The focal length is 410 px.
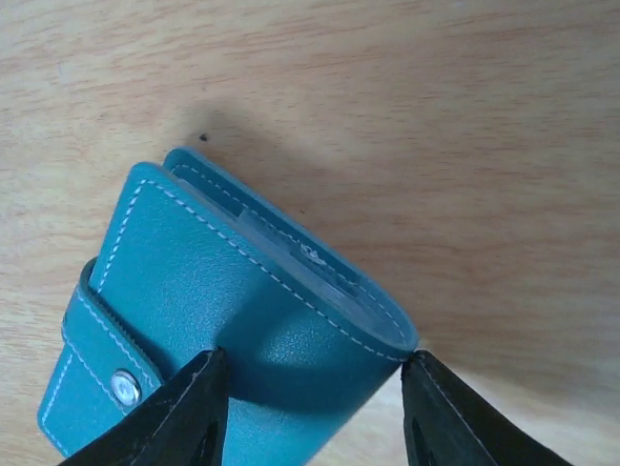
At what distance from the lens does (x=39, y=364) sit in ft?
0.52

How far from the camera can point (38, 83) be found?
123mm

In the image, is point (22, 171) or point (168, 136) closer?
point (168, 136)

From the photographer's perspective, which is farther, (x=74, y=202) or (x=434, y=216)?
(x=74, y=202)

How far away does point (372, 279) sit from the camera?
101 millimetres

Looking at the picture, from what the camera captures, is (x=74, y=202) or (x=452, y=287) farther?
(x=74, y=202)

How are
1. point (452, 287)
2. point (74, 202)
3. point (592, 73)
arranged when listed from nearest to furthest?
1. point (592, 73)
2. point (452, 287)
3. point (74, 202)

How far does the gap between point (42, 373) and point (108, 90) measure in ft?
0.38

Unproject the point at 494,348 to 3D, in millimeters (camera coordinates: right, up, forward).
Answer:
(43, -27, 97)

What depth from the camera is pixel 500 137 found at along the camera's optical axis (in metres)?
0.09

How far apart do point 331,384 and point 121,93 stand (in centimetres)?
9.4

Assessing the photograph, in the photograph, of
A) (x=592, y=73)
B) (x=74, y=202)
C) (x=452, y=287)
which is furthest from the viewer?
(x=74, y=202)

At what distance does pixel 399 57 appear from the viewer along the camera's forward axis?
0.285 feet

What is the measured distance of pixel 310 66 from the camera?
9.4 centimetres

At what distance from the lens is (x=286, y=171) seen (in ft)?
0.34

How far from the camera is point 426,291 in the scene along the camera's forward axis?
0.10 meters

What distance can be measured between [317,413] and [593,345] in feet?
0.20

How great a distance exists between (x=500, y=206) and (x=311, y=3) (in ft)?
0.20

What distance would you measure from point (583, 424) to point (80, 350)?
0.13 metres

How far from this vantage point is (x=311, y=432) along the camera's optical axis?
93 millimetres

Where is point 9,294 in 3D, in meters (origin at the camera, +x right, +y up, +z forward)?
(-0.112, -0.023, 0.154)

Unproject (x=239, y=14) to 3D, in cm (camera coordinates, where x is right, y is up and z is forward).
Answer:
(-1.7, 5.2, 9.6)

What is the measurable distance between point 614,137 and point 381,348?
0.06 m
